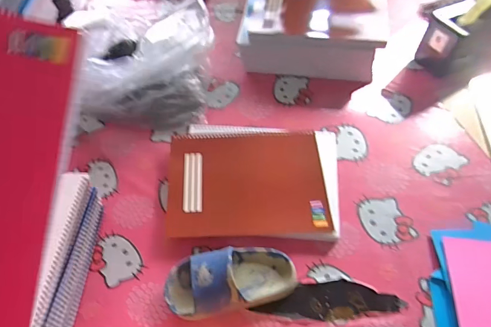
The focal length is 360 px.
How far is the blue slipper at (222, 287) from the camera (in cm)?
48.0
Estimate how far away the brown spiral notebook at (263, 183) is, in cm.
58.0
